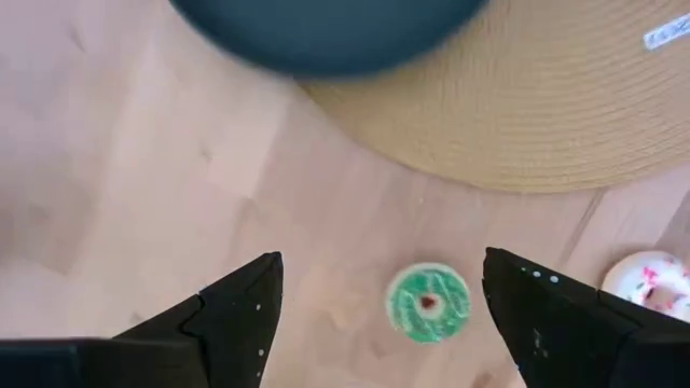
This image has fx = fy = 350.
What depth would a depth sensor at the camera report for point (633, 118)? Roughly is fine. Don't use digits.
one hundred ninety-nine millimetres

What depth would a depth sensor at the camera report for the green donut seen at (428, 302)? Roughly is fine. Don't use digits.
two hundred five millimetres

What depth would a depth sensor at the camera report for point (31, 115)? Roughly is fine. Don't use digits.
two hundred seven millimetres

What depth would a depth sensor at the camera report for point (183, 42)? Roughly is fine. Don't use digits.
two hundred millimetres

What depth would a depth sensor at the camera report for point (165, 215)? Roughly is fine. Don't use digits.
two hundred fourteen millimetres

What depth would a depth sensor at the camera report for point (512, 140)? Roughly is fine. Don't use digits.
two hundred three millimetres

